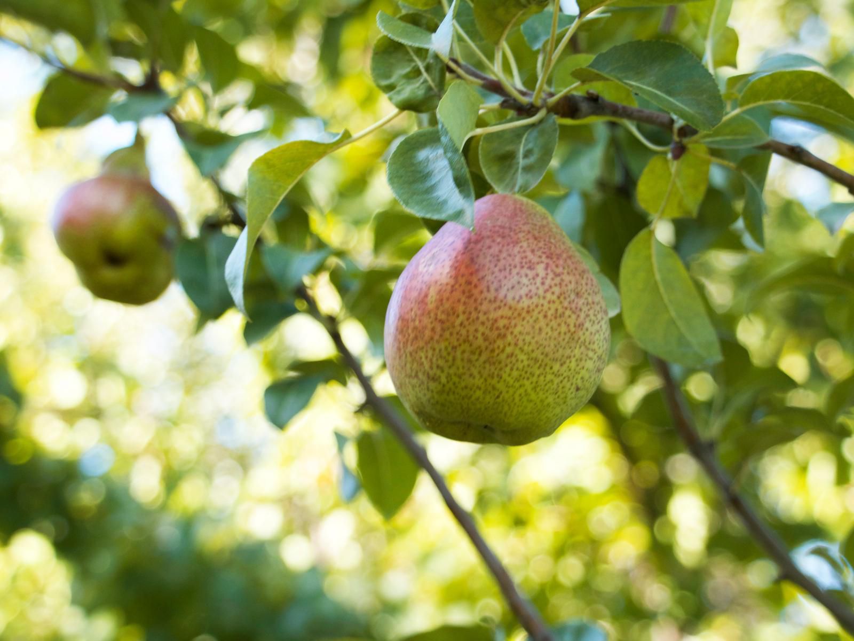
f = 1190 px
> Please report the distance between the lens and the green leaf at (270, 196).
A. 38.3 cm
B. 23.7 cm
A.
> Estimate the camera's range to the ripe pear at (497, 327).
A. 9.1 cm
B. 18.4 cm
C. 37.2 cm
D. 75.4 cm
C.
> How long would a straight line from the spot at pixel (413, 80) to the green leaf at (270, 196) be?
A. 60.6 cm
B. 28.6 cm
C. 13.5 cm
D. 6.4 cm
D.
